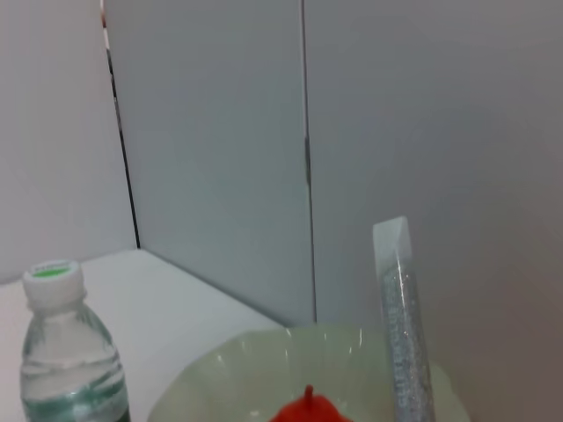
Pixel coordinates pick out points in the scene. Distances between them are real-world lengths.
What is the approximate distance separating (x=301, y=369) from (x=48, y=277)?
0.777 feet

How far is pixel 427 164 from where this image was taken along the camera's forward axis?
15.76 inches

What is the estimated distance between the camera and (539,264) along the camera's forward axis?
35.4cm

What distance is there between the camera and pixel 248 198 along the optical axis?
1.928 feet

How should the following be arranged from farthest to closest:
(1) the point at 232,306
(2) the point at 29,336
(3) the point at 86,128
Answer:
1. (3) the point at 86,128
2. (1) the point at 232,306
3. (2) the point at 29,336

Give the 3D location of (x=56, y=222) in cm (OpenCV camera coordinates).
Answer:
(-32.7, 1.5, 76.3)

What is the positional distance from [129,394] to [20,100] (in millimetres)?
428

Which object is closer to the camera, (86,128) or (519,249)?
(519,249)

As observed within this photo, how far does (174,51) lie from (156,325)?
318 millimetres

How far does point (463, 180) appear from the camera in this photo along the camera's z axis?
0.381 m

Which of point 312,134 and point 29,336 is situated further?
point 312,134

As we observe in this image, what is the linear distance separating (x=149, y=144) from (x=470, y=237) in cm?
48.4

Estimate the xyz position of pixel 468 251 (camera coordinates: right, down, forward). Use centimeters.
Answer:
(13.2, 2.9, 39.2)

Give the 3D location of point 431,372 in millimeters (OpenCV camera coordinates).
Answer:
(110, 123, 411)

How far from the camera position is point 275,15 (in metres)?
0.484

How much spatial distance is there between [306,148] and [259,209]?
11.0 centimetres

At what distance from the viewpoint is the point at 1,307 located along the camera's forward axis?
67.0 centimetres

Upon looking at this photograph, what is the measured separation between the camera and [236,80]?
1.811ft

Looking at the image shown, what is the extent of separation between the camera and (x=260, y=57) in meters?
0.514

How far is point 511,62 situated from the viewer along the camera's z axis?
33.6cm

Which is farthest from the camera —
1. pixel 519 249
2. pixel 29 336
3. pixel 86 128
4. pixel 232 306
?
pixel 86 128

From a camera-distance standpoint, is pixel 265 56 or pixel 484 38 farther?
pixel 265 56

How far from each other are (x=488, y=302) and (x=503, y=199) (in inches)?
3.14
